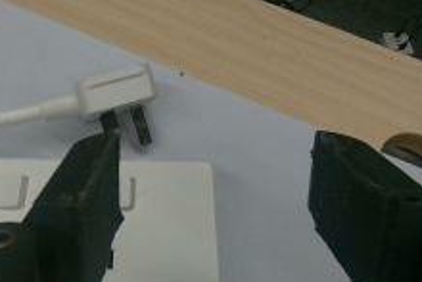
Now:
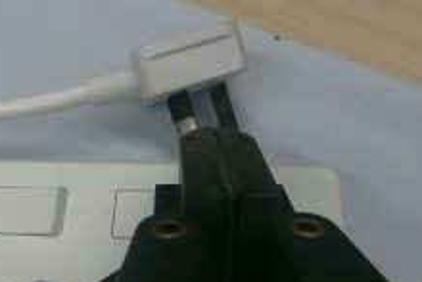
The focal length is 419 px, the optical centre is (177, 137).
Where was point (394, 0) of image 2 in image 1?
[269, 49]
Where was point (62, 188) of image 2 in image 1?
[24, 177]
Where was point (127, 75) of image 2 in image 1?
[71, 99]
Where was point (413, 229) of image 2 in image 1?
[266, 205]
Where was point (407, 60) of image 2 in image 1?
[276, 92]
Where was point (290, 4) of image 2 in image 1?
[195, 48]
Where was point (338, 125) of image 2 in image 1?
[221, 137]
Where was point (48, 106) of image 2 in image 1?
[12, 119]
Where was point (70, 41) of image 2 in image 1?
[24, 71]
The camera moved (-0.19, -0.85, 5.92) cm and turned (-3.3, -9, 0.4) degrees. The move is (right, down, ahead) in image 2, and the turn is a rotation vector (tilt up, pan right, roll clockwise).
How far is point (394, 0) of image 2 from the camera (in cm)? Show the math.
In image 1: (269, 49)
Lens distortion: small
Corrected for the turn = (269, 49) rotated by (3.3, 9, -0.4) degrees = (342, 17)
Shift in x = 342 - 394 = -52 px
Pixels from centre = 342 - 177 = 165 px
Depth = (focal length * move right - pixels from centre * move ahead) / shift = (419 * (-0.19) - 165 * 5.92) / (-52) = (-79.61 - 976.8) / (-52) = -1056.41 / (-52) = 20.3 cm
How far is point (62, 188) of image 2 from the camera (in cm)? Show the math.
In image 1: (24, 177)
Lens distortion: small
Corrected for the turn = (24, 177) rotated by (3.3, 9, -0.4) degrees = (96, 152)
Shift in y = 152 - 188 = -36 px
Pixels from centre = 152 - 137 = 15 px
Depth = (focal length * move down - pixels from centre * move ahead) / shift = (419 * (-0.85) - 15 * 5.92) / (-36) = (-356.15 - 88.8) / (-36) = -444.95 / (-36) = 12.4 cm
